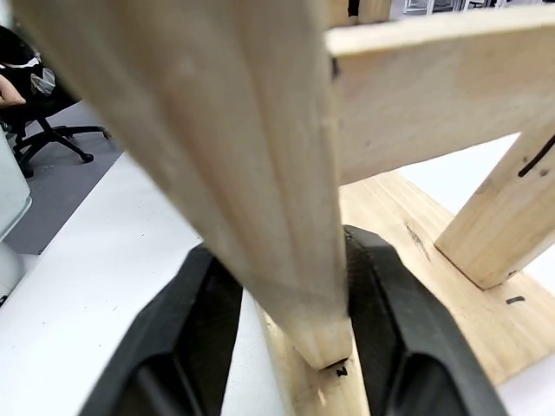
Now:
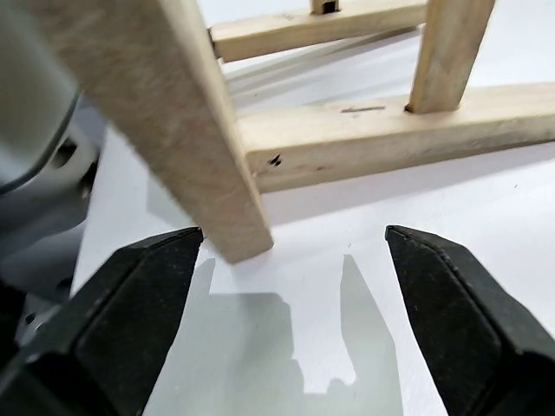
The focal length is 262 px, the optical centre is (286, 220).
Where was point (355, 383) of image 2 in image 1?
out of view
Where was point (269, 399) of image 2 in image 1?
out of view
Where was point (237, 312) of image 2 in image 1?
out of view
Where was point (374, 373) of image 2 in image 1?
out of view
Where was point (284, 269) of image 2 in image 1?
out of view
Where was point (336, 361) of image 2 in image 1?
out of view
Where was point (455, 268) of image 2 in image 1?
on the gripper
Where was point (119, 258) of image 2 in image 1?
on the gripper
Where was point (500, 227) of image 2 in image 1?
out of view
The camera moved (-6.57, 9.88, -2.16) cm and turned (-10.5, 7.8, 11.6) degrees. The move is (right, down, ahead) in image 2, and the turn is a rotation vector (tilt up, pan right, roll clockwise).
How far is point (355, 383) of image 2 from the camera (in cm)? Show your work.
Match in image 1: out of view, so can't triangulate
Depth ≈ 10.6 cm
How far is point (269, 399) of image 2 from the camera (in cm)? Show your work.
Match in image 1: out of view, so can't triangulate
Depth ≈ 10.6 cm
